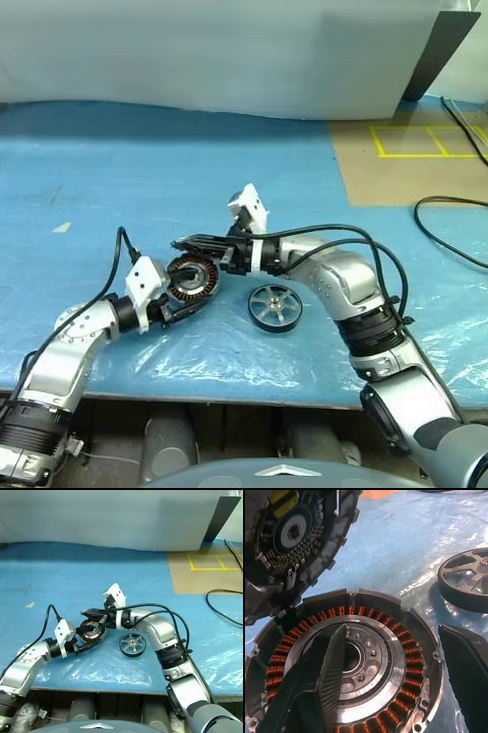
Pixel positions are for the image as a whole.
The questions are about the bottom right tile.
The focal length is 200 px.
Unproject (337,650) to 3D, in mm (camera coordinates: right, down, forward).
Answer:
(-13, 17, 86)

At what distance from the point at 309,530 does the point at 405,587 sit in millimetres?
114

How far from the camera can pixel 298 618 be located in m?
0.120

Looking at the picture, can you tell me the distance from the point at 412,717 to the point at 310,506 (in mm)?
105

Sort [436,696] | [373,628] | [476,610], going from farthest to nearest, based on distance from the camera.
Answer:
[476,610]
[373,628]
[436,696]

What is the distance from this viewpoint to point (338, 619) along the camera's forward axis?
12.0 centimetres

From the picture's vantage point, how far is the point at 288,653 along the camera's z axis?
11.0 centimetres

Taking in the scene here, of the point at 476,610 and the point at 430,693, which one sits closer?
the point at 430,693

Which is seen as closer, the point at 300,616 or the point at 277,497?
the point at 277,497

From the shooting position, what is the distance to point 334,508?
101 mm

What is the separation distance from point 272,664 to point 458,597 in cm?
13.4

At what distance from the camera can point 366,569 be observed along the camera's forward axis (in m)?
0.214

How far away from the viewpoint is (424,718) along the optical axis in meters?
0.084

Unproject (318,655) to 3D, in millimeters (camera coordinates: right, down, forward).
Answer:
(-17, 16, 72)

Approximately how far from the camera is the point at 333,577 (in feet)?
0.661

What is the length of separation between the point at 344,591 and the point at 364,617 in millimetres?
23

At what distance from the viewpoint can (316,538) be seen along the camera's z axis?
0.353 ft

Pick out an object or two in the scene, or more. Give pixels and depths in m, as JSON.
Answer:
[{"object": "lid", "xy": [284, 546], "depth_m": 0.092}]
